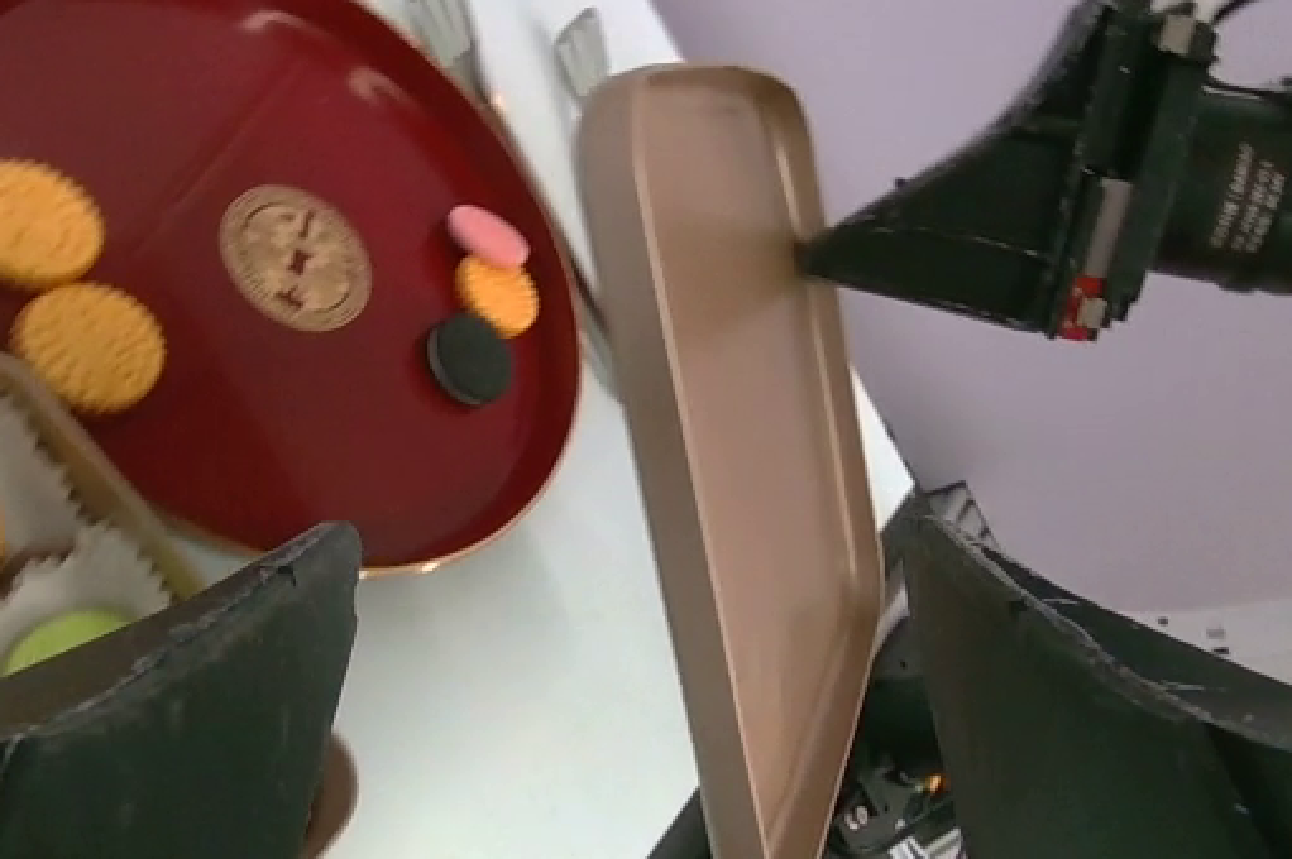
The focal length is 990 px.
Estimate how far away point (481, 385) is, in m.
0.475
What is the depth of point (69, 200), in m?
0.354
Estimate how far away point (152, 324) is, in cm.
36.3
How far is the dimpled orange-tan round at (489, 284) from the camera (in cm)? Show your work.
Physical size ≈ 4.9 cm
Edge pixels: (460, 262), (534, 319)
Size in the image = √((534 − 460)² + (319 − 262)²) = 93 px
Depth = focal length × physical size / size in the image = 990 × 4.9 / 93 = 52.2 cm
